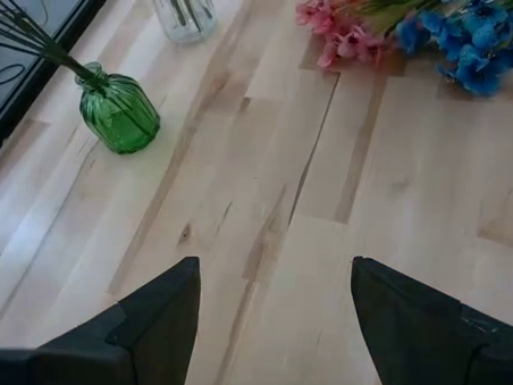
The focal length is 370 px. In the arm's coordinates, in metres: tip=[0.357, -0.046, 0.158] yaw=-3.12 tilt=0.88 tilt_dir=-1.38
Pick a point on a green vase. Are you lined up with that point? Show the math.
Green vase: pixel (118, 111)
Going straight down, the gripper lands at: (309, 352)
Error right in the image ≈ -0.153 m
Error up in the image ≈ 0.207 m
Image right, in the arm's axes = (cos(yaw), sin(yaw)) = (cos(-3.12), sin(-3.12)) = (-1.000, -0.022)
Image up, in the arm's axes = (-sin(yaw), cos(yaw)) = (0.022, -1.000)
Move = error right · image right + error up · image up = -0.153 · (-1.000, -0.022) + 0.207 · (0.022, -1.000) = (0.158, -0.204) m
New position = tip + move = (0.357, -0.046) + (0.158, -0.204) = (0.515, -0.250) m
Distance to move = √(0.158² + (-0.204)²) = 0.258 m
Lined up (within 0.02 m)? 0.258 ≥ 0.02, so no
